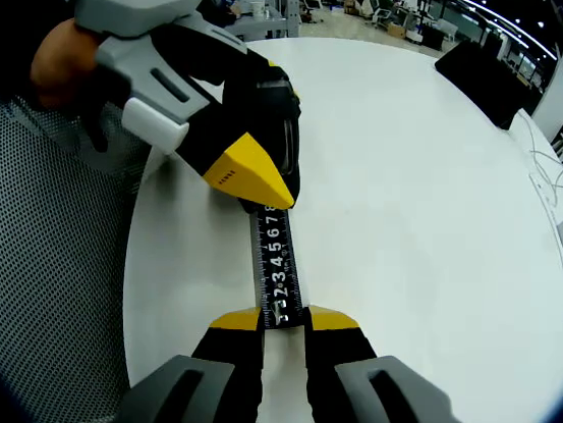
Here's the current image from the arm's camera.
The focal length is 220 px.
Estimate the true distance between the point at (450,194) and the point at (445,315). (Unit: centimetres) approximately 11.6 centimetres
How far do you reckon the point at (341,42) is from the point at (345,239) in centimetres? approximately 46.6 centimetres
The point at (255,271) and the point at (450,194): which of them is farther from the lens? the point at (450,194)
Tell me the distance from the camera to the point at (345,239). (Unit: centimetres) approximately 15.0 centimetres
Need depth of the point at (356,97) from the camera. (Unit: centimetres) approximately 23.9 centimetres
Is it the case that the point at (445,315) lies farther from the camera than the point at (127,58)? yes
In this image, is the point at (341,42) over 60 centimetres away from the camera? no
